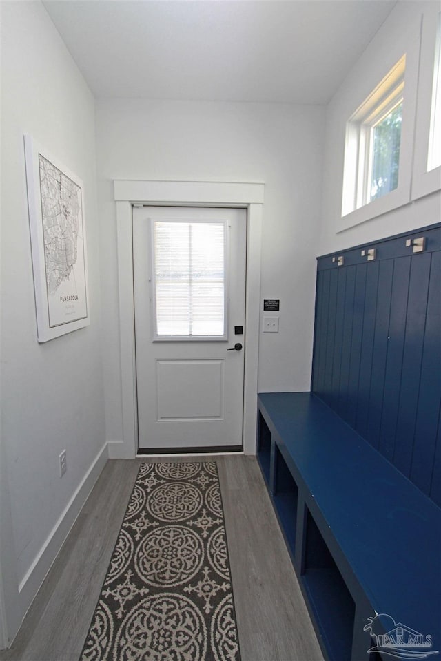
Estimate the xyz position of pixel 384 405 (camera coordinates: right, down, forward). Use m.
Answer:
(0.83, 0.38, 1.53)

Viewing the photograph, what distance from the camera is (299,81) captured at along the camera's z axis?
1.99 meters

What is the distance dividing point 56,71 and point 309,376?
100 inches

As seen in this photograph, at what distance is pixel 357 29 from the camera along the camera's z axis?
159cm

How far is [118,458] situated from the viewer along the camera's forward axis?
2.47 metres

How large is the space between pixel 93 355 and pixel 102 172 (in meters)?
1.33

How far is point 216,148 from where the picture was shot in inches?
87.7

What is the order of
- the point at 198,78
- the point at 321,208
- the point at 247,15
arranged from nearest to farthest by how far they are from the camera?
1. the point at 247,15
2. the point at 198,78
3. the point at 321,208

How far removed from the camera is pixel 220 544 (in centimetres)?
166

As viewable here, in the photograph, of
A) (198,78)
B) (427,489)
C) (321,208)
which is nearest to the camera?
(427,489)

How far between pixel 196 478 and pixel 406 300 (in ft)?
5.90

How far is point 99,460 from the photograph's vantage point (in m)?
2.26

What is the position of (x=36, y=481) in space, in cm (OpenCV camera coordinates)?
(-85, 70, 142)

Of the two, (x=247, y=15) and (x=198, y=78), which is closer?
(x=247, y=15)

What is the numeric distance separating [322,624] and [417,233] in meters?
1.63

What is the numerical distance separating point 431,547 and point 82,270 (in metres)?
2.12

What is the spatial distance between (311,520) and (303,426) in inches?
23.0

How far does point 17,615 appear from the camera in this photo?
4.07 ft

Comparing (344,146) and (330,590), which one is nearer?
(330,590)

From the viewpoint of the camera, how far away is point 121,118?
85.4 inches

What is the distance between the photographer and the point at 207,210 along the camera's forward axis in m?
2.34

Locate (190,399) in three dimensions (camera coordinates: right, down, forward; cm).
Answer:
(-25, 58, 254)
